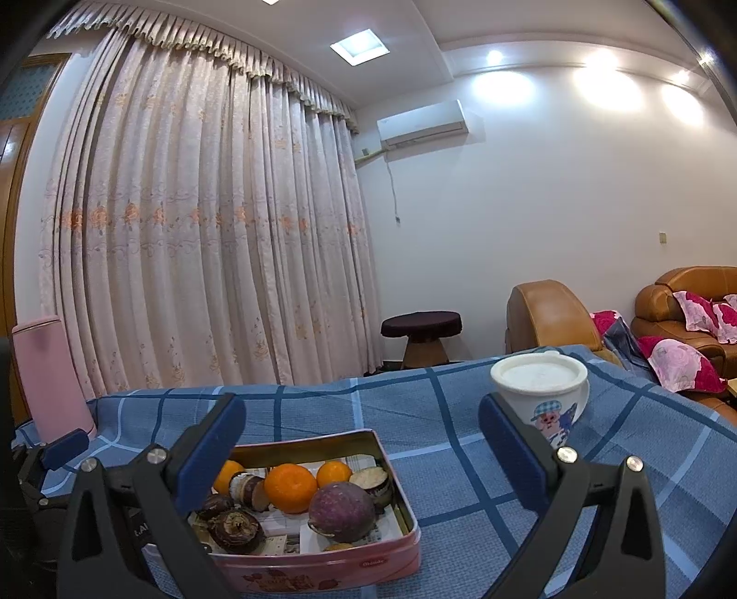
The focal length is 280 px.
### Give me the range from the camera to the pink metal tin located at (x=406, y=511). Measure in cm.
about 15.9 cm

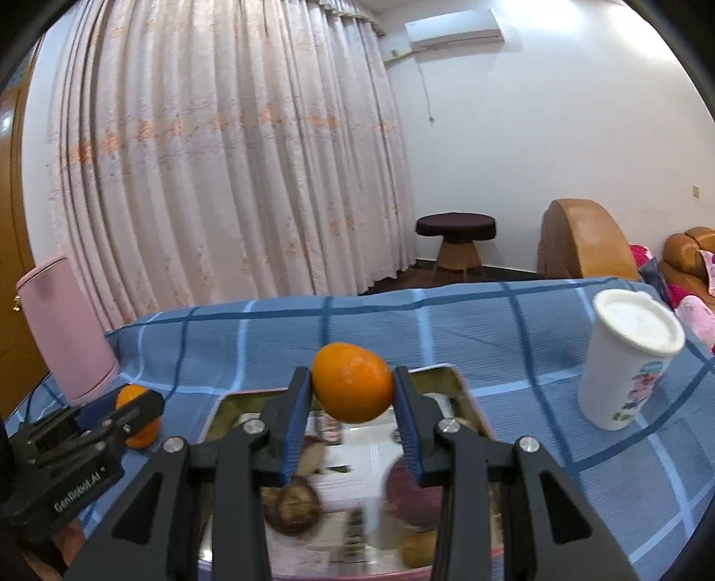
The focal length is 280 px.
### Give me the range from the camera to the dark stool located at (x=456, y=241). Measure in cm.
about 183.4 cm

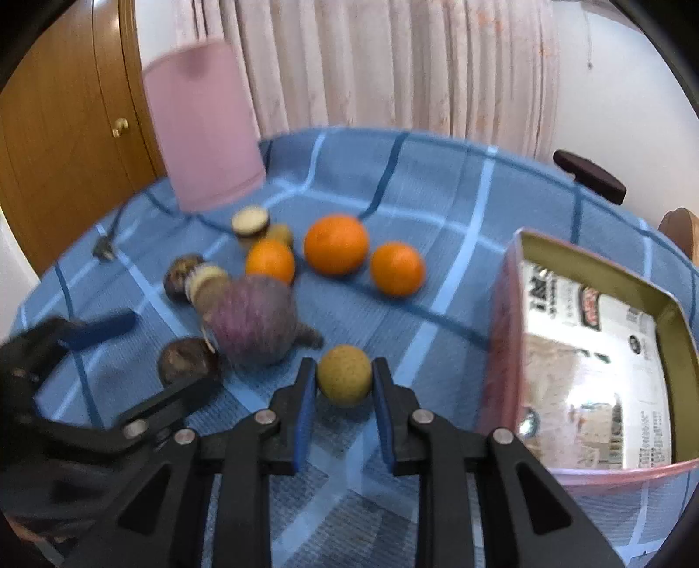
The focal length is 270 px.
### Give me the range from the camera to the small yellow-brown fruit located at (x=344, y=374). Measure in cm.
about 10.6 cm

